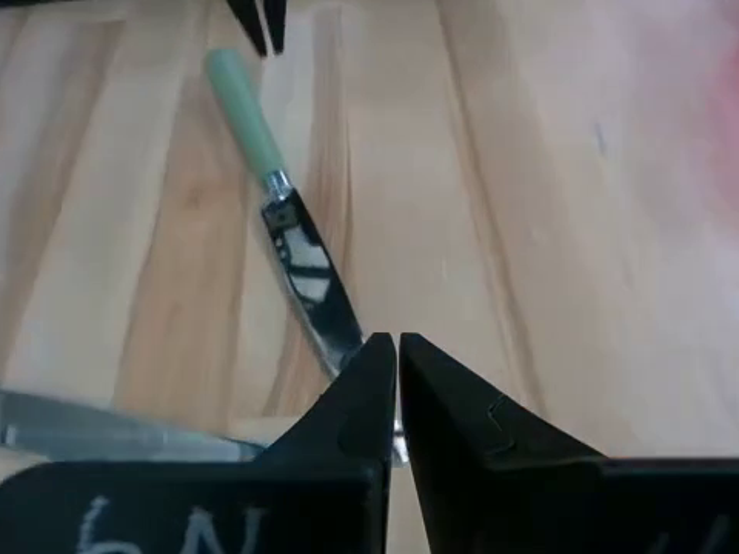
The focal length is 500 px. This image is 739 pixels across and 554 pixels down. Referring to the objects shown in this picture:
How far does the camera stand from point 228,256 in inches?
7.79

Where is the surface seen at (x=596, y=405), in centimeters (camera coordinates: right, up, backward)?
(7.1, -4.0, -15.9)

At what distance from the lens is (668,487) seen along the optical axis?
36mm

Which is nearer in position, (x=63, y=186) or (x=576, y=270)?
(x=576, y=270)

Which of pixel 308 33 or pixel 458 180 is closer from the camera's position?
pixel 458 180

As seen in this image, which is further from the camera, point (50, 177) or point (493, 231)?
point (50, 177)

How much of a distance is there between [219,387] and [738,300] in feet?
0.59

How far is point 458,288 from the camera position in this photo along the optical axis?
18.4 cm

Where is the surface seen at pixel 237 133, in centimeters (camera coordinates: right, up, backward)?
(-6.1, 6.7, -23.2)

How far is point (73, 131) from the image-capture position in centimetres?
24.4

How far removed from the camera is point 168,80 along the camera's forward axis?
260 millimetres

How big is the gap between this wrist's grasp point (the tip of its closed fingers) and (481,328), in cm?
7.3

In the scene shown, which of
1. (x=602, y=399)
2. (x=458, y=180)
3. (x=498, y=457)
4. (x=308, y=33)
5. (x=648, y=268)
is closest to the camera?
(x=498, y=457)

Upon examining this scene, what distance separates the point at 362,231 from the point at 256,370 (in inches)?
2.66

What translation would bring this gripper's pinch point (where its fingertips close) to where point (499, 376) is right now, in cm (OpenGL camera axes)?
(3.5, -1.4, -5.6)

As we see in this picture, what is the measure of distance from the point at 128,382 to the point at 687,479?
0.17 metres

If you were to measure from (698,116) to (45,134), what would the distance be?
305 mm

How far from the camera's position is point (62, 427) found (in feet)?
0.54

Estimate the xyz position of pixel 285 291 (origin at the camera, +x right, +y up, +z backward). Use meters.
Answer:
(-0.031, -0.005, -0.188)

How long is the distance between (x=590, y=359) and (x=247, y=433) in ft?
0.38

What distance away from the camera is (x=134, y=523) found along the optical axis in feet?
0.11

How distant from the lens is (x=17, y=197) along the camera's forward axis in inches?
8.76

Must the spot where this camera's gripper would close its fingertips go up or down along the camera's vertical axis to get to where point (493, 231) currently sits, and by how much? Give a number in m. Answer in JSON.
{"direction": "up", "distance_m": 0.036}

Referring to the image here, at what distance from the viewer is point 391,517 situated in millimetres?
145

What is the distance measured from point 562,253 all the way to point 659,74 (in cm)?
11.7

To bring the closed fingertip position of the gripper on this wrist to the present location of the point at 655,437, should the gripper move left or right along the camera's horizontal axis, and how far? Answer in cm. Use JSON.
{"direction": "right", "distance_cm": 7.8}

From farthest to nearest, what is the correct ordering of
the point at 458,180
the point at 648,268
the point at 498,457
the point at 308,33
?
the point at 308,33 → the point at 458,180 → the point at 648,268 → the point at 498,457
